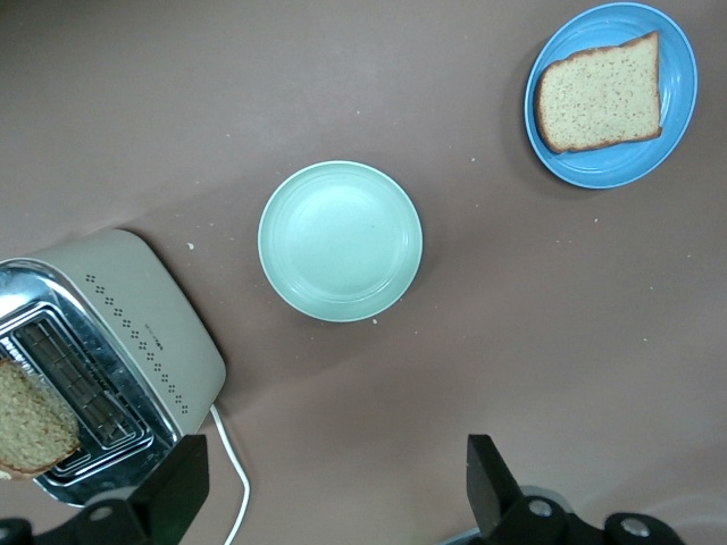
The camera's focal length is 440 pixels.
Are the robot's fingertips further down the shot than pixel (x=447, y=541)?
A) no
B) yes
A)
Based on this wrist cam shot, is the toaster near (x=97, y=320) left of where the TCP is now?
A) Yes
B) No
A)
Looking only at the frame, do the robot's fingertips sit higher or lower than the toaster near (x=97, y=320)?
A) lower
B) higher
A)
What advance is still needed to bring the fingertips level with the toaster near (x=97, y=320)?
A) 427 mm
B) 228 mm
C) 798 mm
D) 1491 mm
B)
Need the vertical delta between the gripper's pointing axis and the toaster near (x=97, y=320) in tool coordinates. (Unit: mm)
Up: 3 mm
